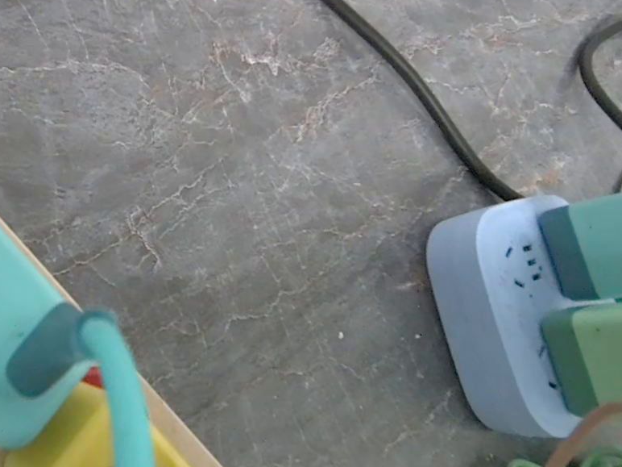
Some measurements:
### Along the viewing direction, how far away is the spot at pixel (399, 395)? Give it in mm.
I'd say 270 millimetres.

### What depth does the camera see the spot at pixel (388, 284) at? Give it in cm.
It's about 28.2 centimetres away.

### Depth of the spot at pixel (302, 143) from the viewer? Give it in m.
0.264 metres.

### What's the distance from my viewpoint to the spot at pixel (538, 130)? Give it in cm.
40.4 centimetres or so.

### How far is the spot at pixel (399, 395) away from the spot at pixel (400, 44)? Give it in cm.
I'd say 17.8 centimetres.

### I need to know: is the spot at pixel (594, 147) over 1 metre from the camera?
no

